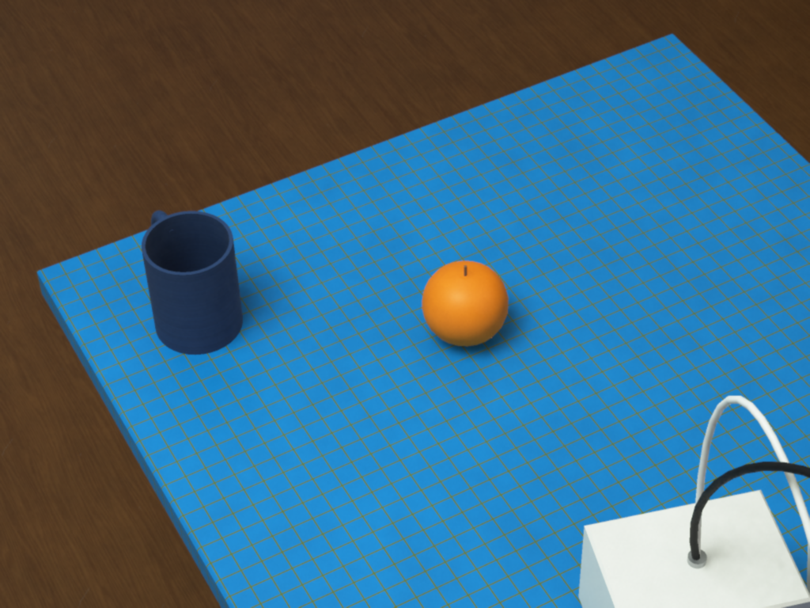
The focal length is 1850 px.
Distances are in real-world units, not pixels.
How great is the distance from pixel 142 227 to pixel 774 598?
151.0cm

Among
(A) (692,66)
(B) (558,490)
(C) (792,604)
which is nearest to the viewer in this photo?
(C) (792,604)

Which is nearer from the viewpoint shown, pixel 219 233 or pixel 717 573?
pixel 717 573

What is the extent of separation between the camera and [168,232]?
1472 millimetres

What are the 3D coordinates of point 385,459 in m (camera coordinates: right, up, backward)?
(-0.015, -0.118, -1.405)

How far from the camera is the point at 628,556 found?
123.1 centimetres

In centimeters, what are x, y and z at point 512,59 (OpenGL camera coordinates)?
(16.2, 36.9, -279.5)

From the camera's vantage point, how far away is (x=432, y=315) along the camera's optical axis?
57.24 inches

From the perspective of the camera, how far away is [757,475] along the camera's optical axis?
138.7 centimetres

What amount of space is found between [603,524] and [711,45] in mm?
1683

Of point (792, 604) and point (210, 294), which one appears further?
point (210, 294)

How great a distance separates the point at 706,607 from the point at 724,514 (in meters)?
0.078

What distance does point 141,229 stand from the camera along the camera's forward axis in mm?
2556

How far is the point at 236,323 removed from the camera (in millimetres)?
1489

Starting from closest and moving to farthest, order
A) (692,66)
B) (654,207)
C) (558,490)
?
(558,490), (654,207), (692,66)

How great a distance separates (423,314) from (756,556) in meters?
0.363

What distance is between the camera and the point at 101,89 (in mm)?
2767

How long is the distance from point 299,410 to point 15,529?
87.1 centimetres

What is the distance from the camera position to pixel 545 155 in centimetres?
164.1

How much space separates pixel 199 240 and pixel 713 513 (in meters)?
0.482

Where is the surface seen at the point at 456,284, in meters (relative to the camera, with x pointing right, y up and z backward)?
(0.041, 0.015, -1.445)

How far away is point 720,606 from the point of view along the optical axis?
3.946 feet

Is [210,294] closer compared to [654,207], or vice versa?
[210,294]
